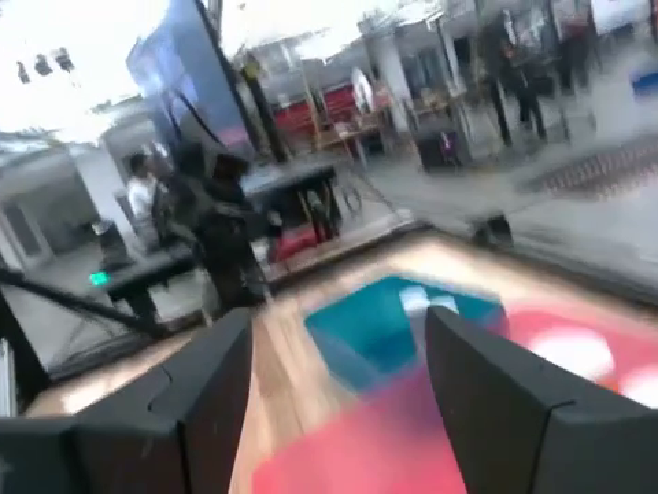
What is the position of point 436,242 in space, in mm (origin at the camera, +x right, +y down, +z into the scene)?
(202, -9, 860)

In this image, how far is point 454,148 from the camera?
4.21m

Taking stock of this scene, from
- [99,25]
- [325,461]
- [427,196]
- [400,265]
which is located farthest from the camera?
[427,196]

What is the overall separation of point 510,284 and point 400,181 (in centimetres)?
359.3

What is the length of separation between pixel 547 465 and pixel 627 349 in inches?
13.72

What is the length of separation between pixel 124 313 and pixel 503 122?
4140mm

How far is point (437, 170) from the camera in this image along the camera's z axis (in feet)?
13.91

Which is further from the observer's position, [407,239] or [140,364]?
[407,239]

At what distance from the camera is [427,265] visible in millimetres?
761

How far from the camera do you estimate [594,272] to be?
557 mm

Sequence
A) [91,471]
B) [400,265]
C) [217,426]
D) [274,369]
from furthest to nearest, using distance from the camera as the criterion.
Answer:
[400,265] > [274,369] > [217,426] > [91,471]

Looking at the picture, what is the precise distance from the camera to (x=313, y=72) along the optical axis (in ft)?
12.54

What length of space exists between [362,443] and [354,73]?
401.0cm

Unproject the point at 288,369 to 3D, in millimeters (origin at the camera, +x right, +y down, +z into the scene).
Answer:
(-52, 154, 551)

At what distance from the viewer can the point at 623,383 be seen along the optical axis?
0.31 metres

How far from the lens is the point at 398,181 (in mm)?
4142

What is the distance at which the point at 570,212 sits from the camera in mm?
2727

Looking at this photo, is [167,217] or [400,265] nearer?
[167,217]

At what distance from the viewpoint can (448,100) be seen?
4127 mm

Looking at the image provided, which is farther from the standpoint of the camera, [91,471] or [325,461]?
[325,461]

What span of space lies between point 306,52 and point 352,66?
1.472 feet

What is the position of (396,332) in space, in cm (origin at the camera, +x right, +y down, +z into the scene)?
(8.1, 10.4, 54.8)

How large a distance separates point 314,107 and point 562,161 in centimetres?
201.0
